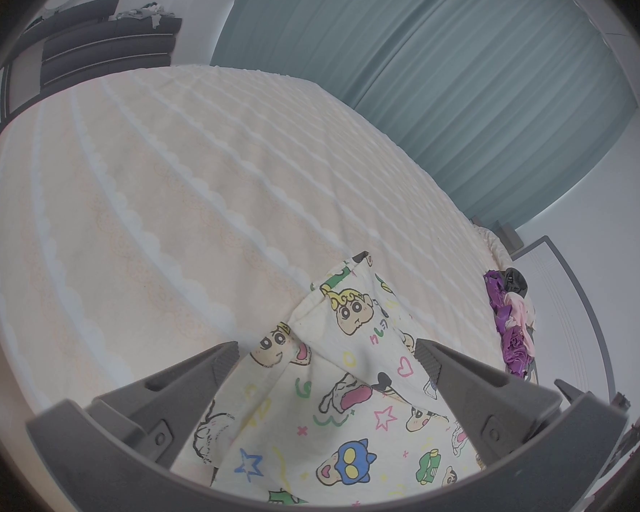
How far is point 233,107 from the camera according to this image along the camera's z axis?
293 millimetres

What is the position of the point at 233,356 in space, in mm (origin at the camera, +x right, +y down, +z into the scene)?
(-48, 56, 92)

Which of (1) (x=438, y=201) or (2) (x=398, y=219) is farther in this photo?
(1) (x=438, y=201)

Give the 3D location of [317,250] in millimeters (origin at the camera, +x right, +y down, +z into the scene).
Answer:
(-3, -6, 212)

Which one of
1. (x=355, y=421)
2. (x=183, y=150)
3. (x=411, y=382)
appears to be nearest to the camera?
(x=355, y=421)

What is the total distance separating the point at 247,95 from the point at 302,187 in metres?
0.344

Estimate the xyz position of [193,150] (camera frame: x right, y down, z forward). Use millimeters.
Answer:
(-161, -132, 190)

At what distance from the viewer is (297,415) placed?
101mm

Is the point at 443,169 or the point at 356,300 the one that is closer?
the point at 356,300

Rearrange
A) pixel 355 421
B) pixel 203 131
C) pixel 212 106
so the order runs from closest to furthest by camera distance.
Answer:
pixel 355 421
pixel 203 131
pixel 212 106

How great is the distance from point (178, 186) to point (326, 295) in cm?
18.2

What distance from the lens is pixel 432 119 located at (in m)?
0.995

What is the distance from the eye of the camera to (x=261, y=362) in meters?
0.119

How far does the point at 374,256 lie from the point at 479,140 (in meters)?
1.497

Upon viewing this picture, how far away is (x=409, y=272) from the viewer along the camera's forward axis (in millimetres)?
284

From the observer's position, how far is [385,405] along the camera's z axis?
0.424 feet

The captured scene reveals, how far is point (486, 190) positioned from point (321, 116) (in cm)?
144.8

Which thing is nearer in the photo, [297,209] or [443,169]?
[297,209]

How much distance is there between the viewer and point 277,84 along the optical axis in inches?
21.09

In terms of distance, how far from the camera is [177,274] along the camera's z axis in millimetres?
124

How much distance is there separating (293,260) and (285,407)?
12.8 cm

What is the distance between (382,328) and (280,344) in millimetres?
94

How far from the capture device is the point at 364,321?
0.522 ft
